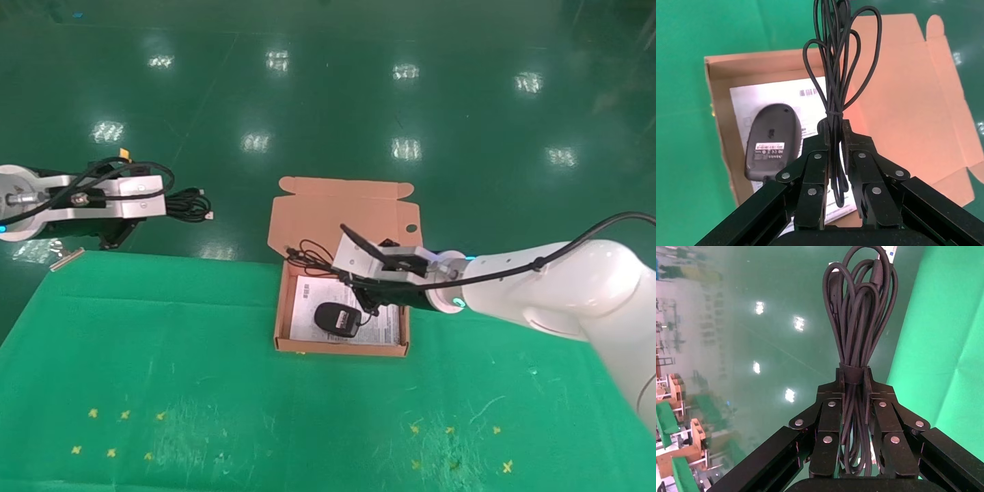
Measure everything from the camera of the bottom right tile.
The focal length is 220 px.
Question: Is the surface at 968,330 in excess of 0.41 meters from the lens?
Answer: No

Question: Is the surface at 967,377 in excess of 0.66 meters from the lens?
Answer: No

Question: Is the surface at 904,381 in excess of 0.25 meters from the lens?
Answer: Yes

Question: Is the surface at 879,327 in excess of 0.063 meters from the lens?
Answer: Yes

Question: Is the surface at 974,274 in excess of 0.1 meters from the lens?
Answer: Yes

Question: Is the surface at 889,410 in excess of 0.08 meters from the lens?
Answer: Yes

